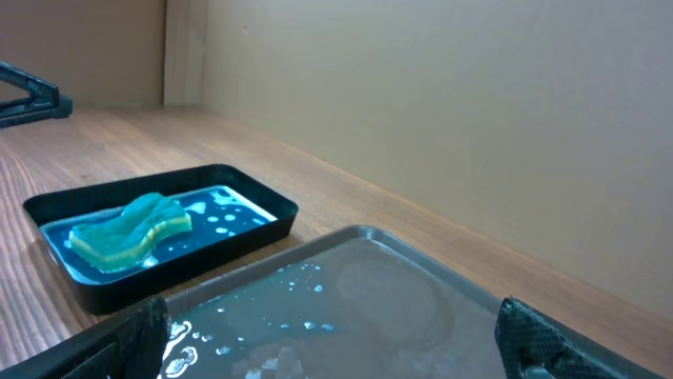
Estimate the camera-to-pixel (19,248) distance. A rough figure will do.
From where the picture was taken, pixel (19,248) is about 35 centimeters away.
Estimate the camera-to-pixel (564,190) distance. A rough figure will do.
From where the picture was taken, pixel (564,190) is about 52 centimeters away.
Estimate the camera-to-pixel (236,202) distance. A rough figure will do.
From where the picture was taken, pixel (236,202) is about 52 centimeters away.
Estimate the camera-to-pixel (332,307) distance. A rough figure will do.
From where the picture was taken, pixel (332,307) is about 37 centimeters away.
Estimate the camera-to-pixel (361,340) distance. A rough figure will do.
From where the picture was taken, pixel (361,340) is about 33 centimeters away.
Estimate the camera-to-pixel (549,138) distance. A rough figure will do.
From where the picture was taken, pixel (549,138) is about 52 centimeters away.
